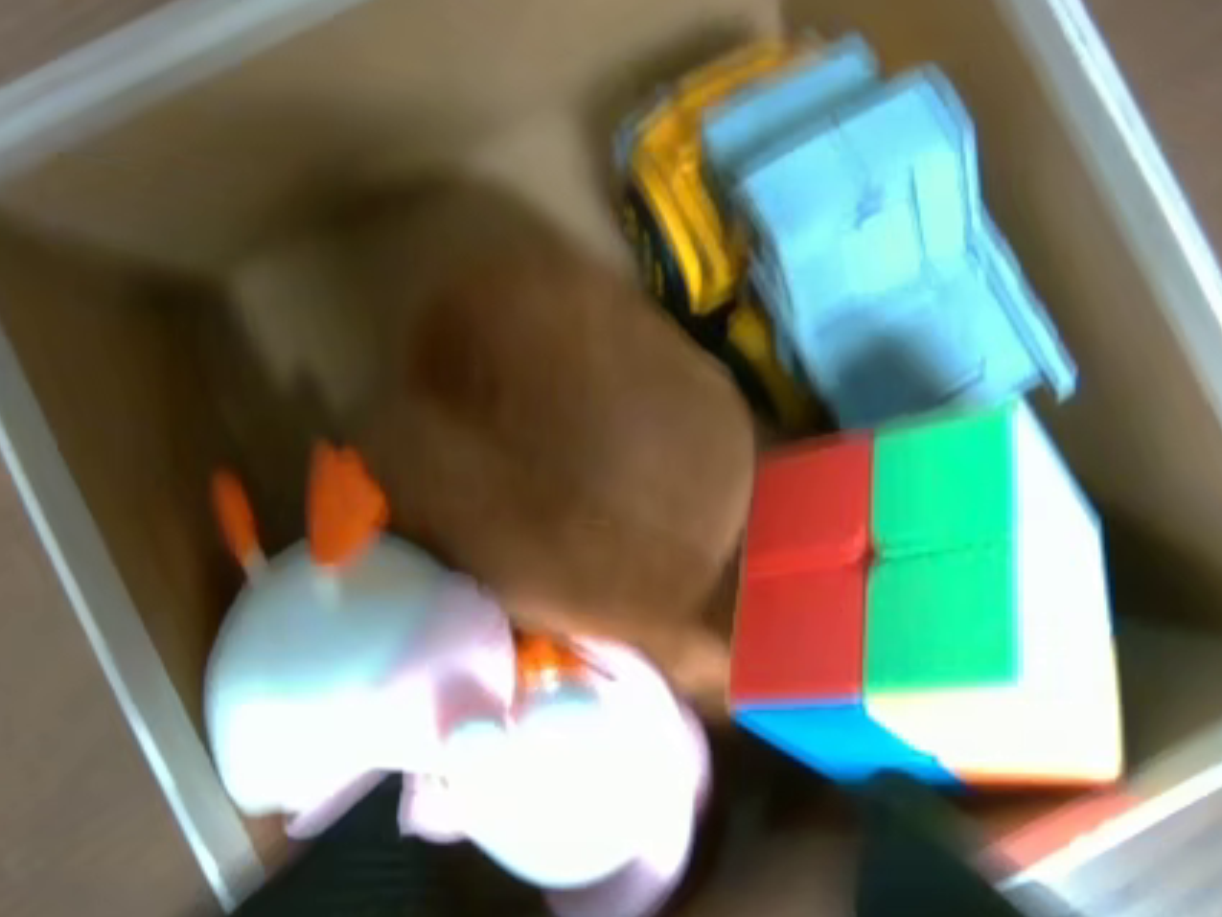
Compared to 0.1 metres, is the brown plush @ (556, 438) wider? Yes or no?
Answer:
No
